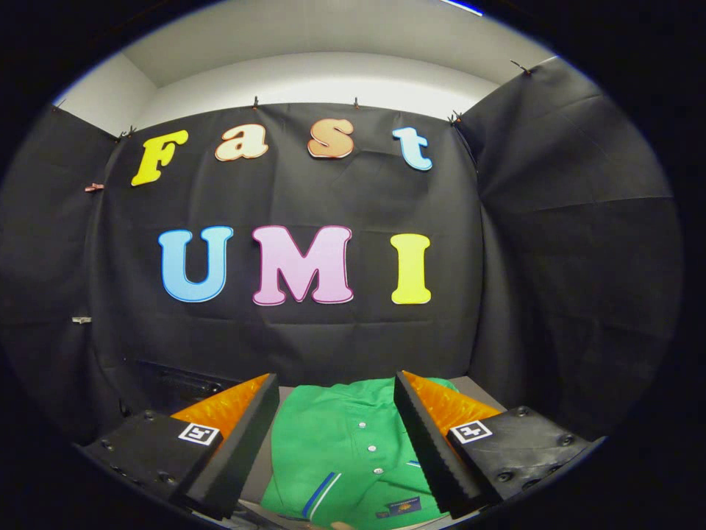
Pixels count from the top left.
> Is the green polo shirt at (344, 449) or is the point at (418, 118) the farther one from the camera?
the point at (418, 118)
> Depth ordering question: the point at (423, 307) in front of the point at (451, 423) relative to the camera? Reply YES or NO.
NO
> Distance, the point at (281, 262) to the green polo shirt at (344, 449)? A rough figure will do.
29 inches
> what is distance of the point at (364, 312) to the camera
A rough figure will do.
34 inches
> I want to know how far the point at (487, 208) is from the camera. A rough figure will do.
37 inches
